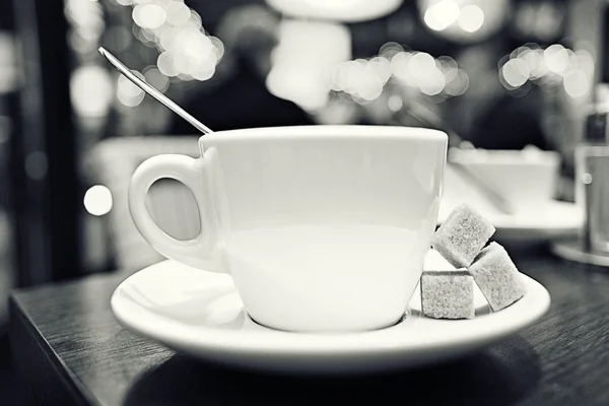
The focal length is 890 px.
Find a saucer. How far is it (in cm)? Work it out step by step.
Position in the image: (266, 349)
Endpoints: (114, 313), (537, 319)
Span in the image = sqrt((537 - 114)^2 + (319 - 313)^2) = 423 px
True span ≈ 13.1 cm
Depth = focal length * true span / span in the image = 890 * 13.1 / 423 = 27.6 cm
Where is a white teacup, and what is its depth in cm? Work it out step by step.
Position in the image: (309, 220)
Endpoints: (132, 208), (433, 226)
Span in the image = sqrt((433 - 132)^2 + (226 - 208)^2) = 302 px
True span ≈ 10.3 cm
Depth = focal length * true span / span in the image = 890 * 10.3 / 302 = 30.4 cm
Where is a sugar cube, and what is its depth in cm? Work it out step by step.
Position in the image: (497, 276)
Endpoints: (485, 248), (509, 305)
Span in the image = sqrt((509 - 485)^2 + (305 - 248)^2) = 62 px
True span ≈ 2.2 cm
Depth = focal length * true span / span in the image = 890 * 2.2 / 62 = 31.6 cm
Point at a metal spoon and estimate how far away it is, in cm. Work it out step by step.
Position in the image: (154, 92)
Endpoints: (99, 51), (208, 133)
Span in the image = sqrt((208 - 99)^2 + (133 - 51)^2) = 136 px
True span ≈ 5.4 cm
Depth = focal length * true span / span in the image = 890 * 5.4 / 136 = 35.3 cm
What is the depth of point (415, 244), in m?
0.31
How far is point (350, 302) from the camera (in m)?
0.31
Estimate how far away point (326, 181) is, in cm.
29.8
